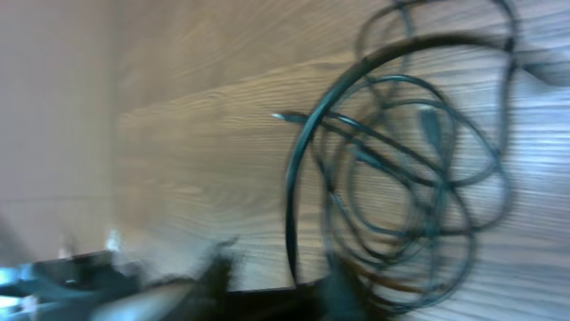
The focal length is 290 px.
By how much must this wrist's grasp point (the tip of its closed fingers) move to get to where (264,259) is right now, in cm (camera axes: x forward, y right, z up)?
(28.3, -2.3, -9.7)

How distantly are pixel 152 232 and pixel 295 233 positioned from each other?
1.360 feet

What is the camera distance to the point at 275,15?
0.369 meters

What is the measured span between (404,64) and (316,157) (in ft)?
0.416

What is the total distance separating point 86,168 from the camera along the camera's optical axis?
0.763 metres

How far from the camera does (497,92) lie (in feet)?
0.687

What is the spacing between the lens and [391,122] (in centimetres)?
26.4

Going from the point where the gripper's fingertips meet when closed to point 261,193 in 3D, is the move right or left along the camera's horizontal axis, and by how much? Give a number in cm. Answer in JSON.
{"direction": "left", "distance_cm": 2.8}

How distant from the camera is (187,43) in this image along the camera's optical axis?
52.8 cm

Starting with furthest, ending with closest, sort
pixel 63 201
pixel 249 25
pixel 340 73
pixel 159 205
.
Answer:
pixel 63 201 → pixel 159 205 → pixel 249 25 → pixel 340 73

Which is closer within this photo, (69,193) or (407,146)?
(407,146)

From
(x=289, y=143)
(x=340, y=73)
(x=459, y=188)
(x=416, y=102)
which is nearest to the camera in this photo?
(x=459, y=188)

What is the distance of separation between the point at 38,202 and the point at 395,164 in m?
0.818

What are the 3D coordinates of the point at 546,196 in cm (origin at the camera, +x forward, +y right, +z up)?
(19.0, 17.5, -2.5)

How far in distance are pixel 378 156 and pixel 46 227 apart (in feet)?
2.659

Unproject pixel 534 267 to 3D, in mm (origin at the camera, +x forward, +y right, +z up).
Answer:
(194, 171, -74)

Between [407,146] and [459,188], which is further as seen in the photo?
[407,146]

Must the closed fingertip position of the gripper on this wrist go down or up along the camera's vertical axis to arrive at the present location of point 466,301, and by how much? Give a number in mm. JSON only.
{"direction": "down", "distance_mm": 75}

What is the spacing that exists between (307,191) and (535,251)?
7.84 inches

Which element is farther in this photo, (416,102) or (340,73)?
(340,73)

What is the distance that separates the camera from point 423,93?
0.245 meters

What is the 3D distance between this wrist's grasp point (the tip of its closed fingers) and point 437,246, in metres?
0.193

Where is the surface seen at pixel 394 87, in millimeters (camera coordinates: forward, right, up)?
(262, 102, 65)

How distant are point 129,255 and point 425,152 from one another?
2.421ft

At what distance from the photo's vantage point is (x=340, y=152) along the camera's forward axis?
30.1cm

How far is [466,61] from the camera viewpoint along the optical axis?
0.733 ft

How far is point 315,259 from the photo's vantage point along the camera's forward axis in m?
0.321
